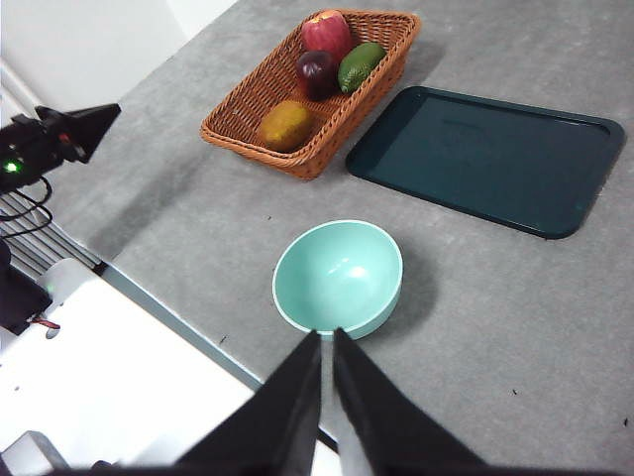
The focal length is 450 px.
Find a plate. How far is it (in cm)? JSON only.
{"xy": [485, 160], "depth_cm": 49.3}
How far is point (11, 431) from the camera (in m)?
0.459
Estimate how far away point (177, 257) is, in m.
0.546
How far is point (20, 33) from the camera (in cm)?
122.9
